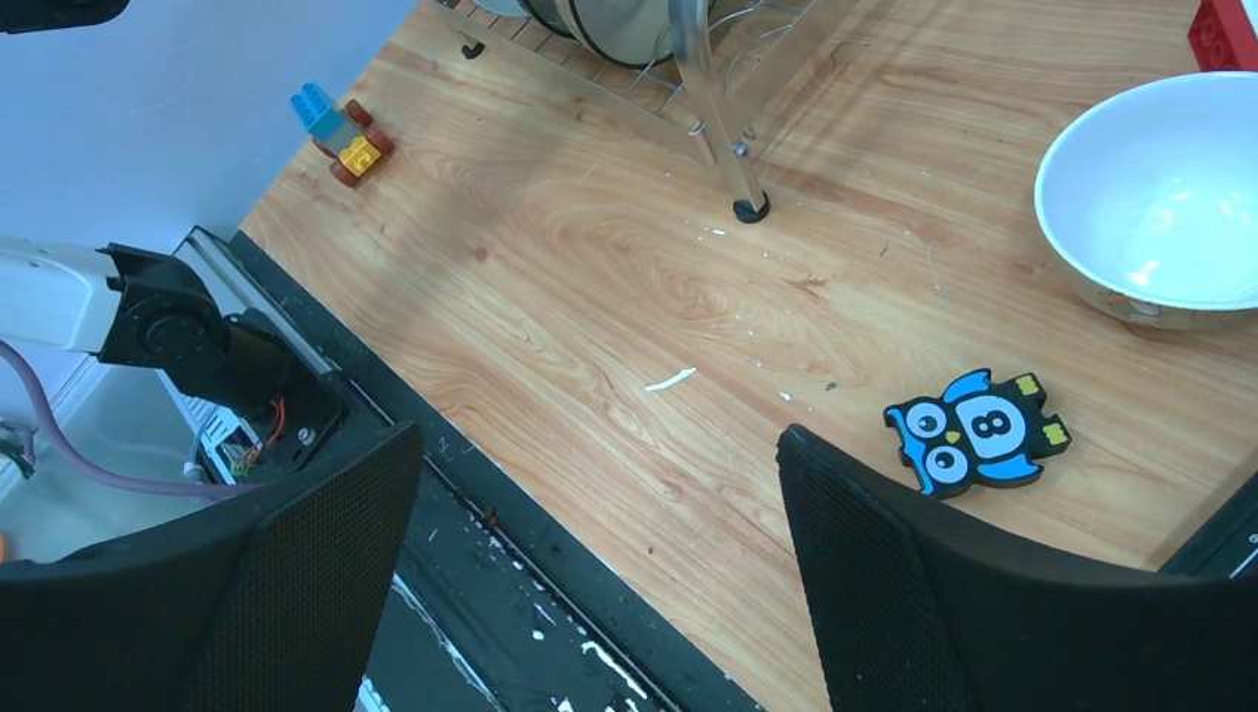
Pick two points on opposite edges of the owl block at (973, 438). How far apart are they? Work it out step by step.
Actual size ~ 6.3 cm
Opposite edges: (908, 466), (1041, 410)
Size in pixels = sqrt((1041 - 908)**2 + (466 - 410)**2) = 144 px
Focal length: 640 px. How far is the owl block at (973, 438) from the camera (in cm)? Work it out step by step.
Depth = focal length * actual size / size in pixels = 640 * 6.3 / 144 = 28.0 cm
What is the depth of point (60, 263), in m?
0.39
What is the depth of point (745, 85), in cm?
36.3
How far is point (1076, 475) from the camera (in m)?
0.29
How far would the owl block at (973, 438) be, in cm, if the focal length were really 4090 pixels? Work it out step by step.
Depth = focal length * actual size / size in pixels = 4090 * 6.3 / 144 = 178.9 cm
